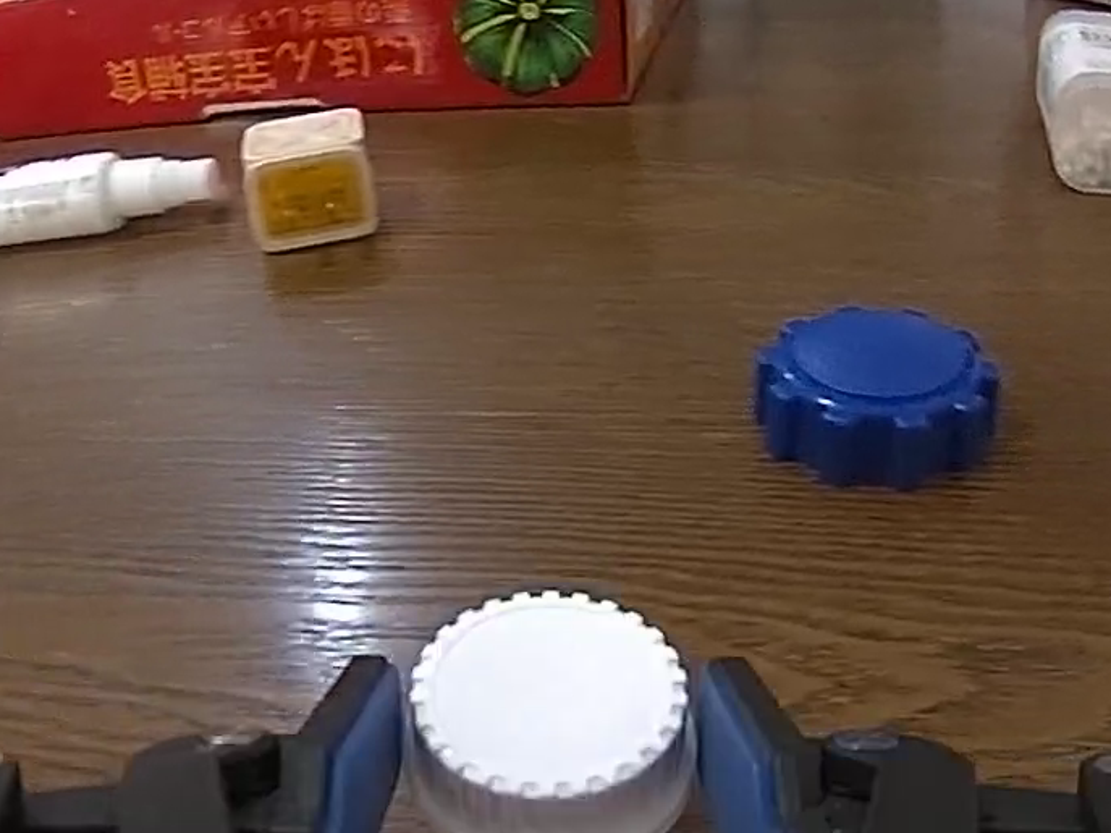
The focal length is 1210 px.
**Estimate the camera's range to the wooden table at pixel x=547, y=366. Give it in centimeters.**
Estimated at 30.2 cm.

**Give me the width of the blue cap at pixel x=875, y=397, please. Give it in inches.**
Something like 2.1 in.

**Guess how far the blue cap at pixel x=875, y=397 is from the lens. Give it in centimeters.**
I'd say 24.4 cm.

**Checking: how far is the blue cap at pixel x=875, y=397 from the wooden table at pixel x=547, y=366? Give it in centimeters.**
It comes to 9.0 cm.

